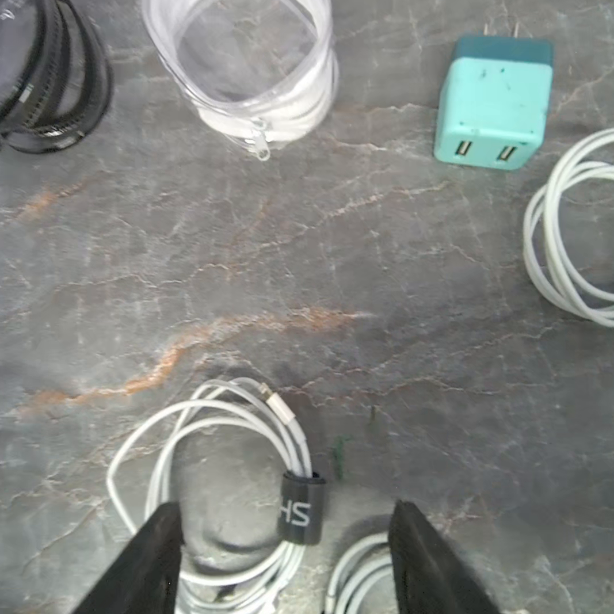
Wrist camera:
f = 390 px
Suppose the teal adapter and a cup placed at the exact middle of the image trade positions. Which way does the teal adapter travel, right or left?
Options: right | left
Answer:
left
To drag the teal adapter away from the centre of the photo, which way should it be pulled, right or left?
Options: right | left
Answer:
right
